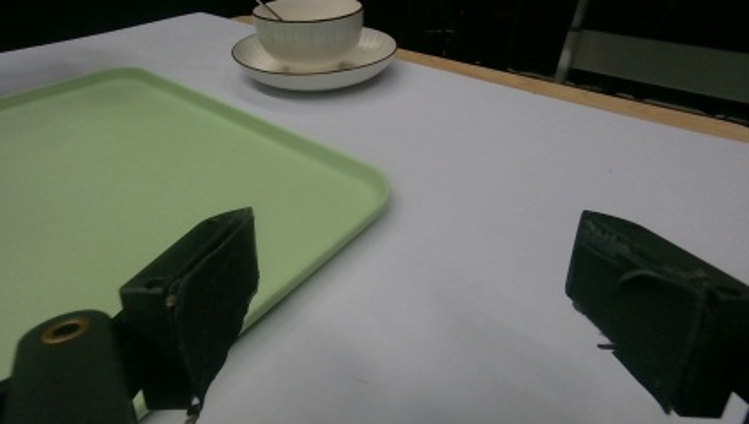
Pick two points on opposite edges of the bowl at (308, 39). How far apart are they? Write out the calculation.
Actual span ≈ 9.9 cm
Edges: (258, 35), (359, 35)
Span in the image = 359 − 258 = 101 px
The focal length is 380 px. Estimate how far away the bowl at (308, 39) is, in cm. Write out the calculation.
Depth = focal length × actual span / span in the image = 380 × 9.9 / 101 = 37.2 cm
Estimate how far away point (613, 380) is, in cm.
16.6
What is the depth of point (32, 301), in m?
0.198
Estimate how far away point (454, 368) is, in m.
0.172
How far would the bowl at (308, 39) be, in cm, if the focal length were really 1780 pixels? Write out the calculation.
Depth = focal length × actual span / span in the image = 1780 × 9.9 / 101 = 174.5 cm
